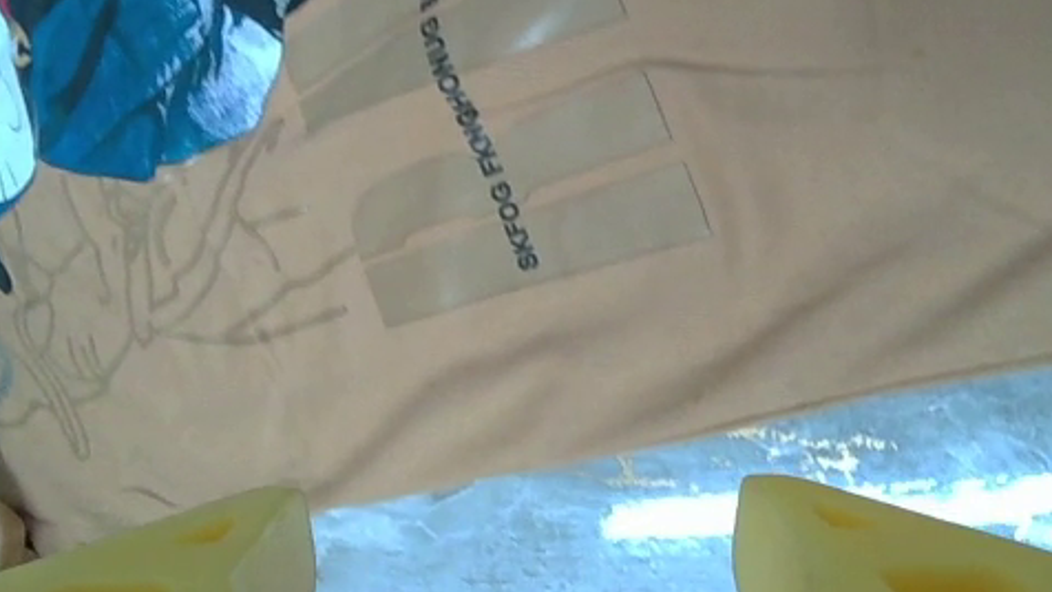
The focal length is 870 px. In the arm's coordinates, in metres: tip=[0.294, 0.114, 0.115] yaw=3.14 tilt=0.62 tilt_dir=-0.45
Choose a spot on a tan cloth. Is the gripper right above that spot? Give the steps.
Tan cloth: at (812, 173)
Where the gripper would land: (785, 287)
Error right in the image ≈ 0.005 m
Error up in the image ≈ 0.024 m
Image right, in the arm's axes = (cos(yaw), sin(yaw)) = (cos(3.14), sin(3.14)) = (-1.000, 0.002)
Image up, in the arm's axes = (-sin(yaw), cos(yaw)) = (-0.002, -1.000)
Move = error right · image right + error up · image up = 0.005 · (-1.000, 0.002) + 0.024 · (-0.002, -1.000) = (-0.005, -0.024) m
Target = tip + move = (0.294, 0.114) + (-0.005, -0.024) = (0.289, 0.090) m
Length of the move = √((-0.005)² + (-0.024)²) = 0.025 m
Lined up (within 0.02 m)? 0.025 ≥ 0.02, so no
